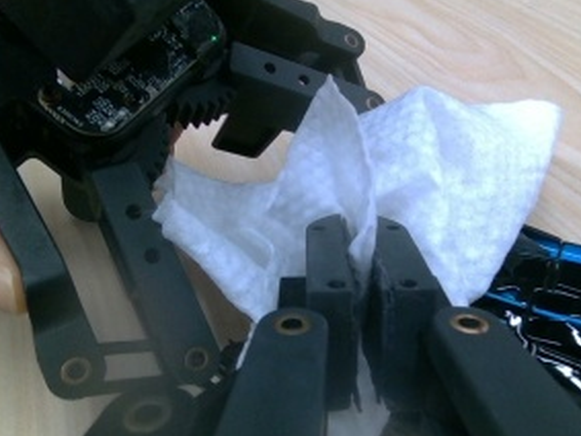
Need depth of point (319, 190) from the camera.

about 10.0 cm

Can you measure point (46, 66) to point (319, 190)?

about 6.1 cm

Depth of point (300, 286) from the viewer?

about 7.9 cm

